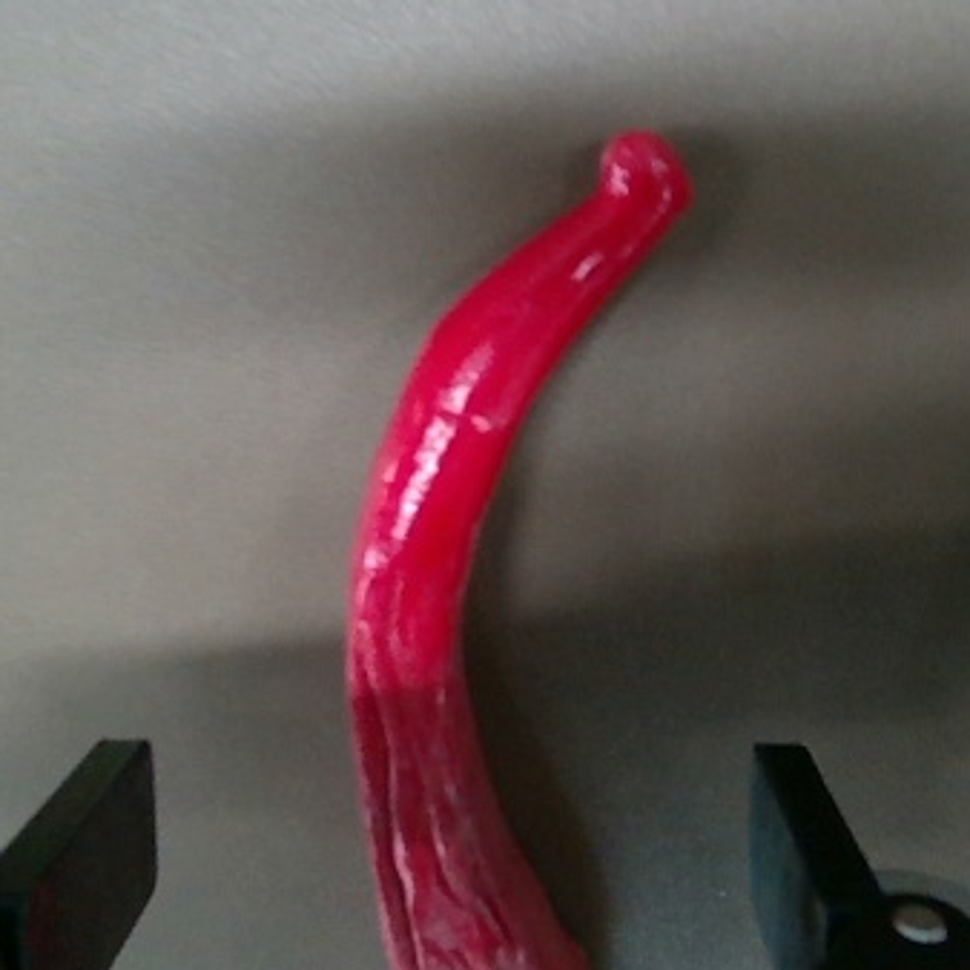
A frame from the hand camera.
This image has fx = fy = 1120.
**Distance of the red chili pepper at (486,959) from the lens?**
The depth is 15.9 cm.

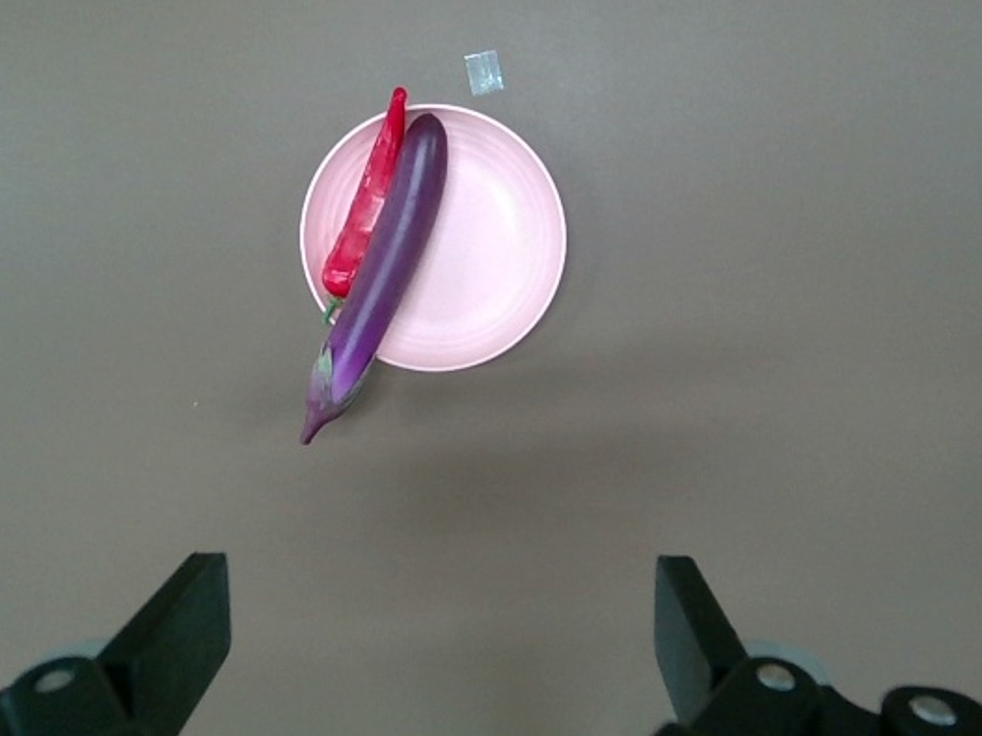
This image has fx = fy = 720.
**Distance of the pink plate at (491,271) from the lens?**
The depth is 54.9 cm.

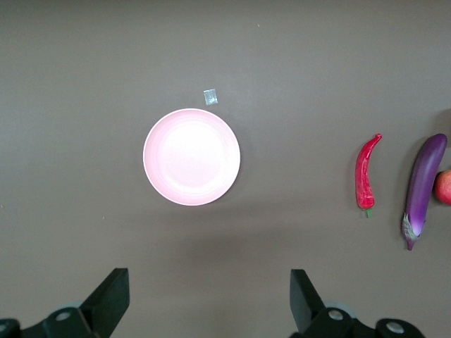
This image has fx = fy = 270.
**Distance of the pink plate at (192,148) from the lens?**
The depth is 56.6 cm.

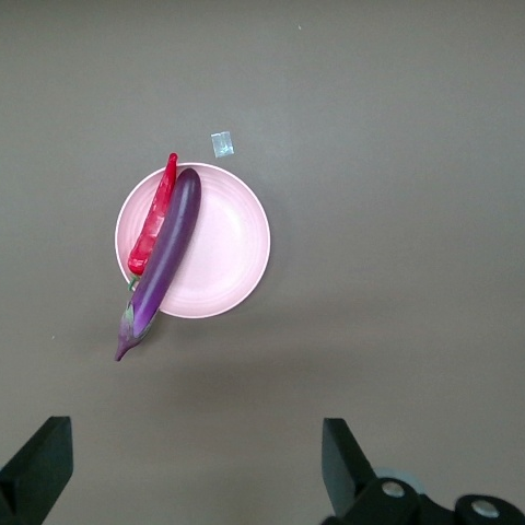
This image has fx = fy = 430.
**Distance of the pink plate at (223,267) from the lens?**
The depth is 55.3 cm.

